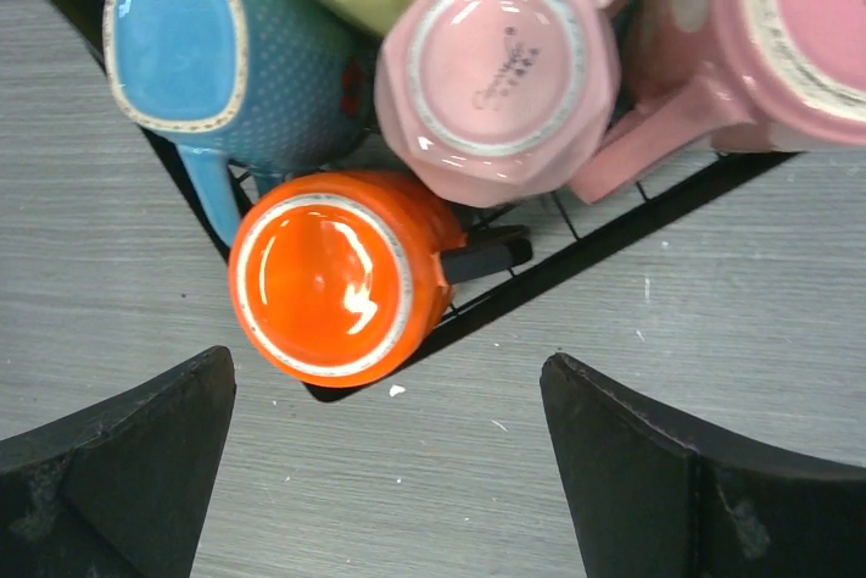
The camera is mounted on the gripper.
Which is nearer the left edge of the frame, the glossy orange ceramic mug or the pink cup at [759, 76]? the glossy orange ceramic mug
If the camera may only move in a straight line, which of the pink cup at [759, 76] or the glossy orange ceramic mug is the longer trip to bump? the glossy orange ceramic mug
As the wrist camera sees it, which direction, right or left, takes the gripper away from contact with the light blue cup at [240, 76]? right
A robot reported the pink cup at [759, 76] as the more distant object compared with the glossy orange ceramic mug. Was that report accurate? no
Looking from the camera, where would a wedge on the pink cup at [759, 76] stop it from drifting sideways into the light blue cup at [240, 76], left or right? left
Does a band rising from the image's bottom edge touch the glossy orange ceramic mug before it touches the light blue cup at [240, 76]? yes
